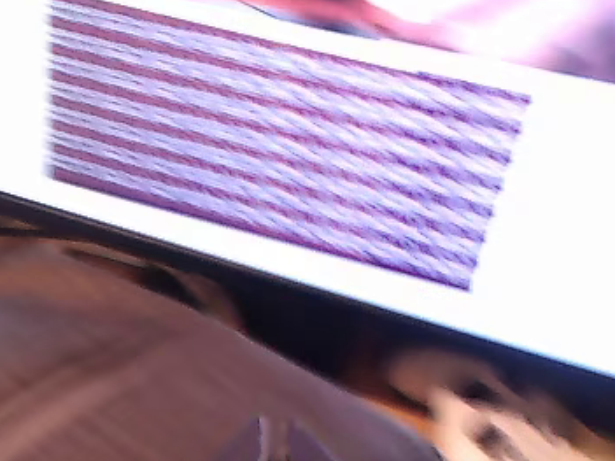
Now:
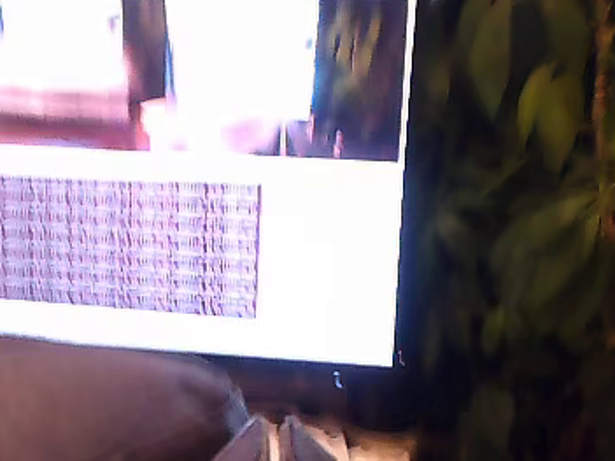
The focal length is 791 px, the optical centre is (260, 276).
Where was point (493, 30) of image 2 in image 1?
out of view
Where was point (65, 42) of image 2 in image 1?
out of view
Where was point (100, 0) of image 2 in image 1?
out of view
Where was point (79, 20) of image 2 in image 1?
out of view
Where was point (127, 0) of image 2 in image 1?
out of view
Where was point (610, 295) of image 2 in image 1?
out of view
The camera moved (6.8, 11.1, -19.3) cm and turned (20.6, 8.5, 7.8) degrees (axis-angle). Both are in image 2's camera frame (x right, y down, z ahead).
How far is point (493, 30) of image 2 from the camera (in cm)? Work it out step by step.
Same point in image 1: out of view, so can't triangulate
Depth ≈ 53.6 cm
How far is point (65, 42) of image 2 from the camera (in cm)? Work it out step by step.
Same point in image 1: out of view, so can't triangulate
Depth ≈ 58.8 cm
